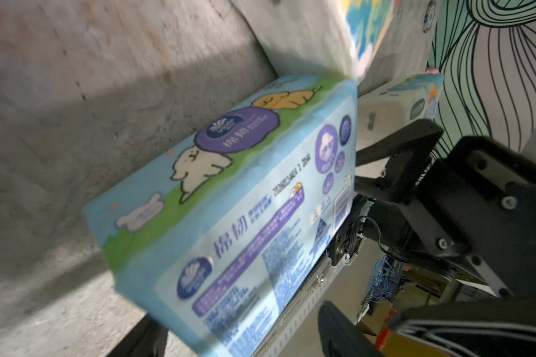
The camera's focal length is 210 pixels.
Input: how far the light blue pack from gripper fingers
(Unit: millimetres) Tell me briefly.
Output: The light blue pack lies roughly 45mm from the fingertips.
